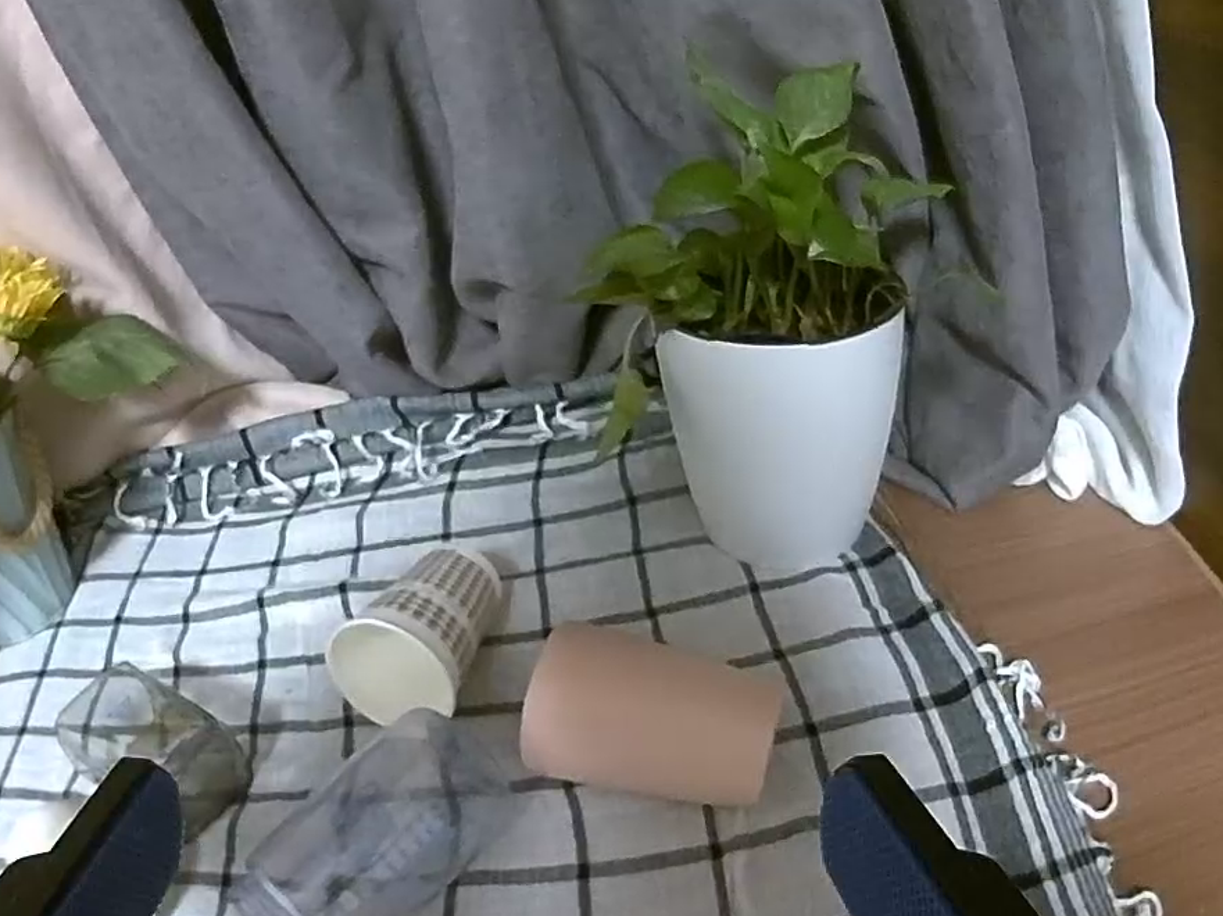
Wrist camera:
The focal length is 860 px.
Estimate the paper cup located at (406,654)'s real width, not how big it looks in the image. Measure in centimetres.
Looks like 5.9 cm.
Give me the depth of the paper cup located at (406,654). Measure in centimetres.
Depth: 41.3 cm.
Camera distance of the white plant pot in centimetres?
41.1 cm or so.
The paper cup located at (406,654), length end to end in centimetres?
Somewhere around 10.1 cm.
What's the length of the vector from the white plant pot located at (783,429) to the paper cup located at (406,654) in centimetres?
It's about 21.8 cm.
